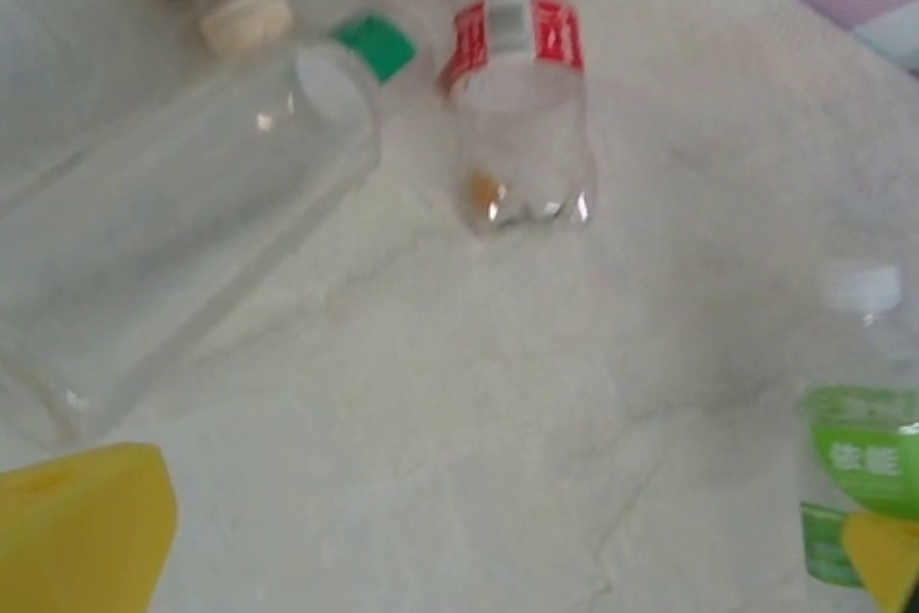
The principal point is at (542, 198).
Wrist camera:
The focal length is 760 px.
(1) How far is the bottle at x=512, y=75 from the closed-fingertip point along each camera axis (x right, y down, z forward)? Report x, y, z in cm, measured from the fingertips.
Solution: (-1.4, -8.7, 22.7)
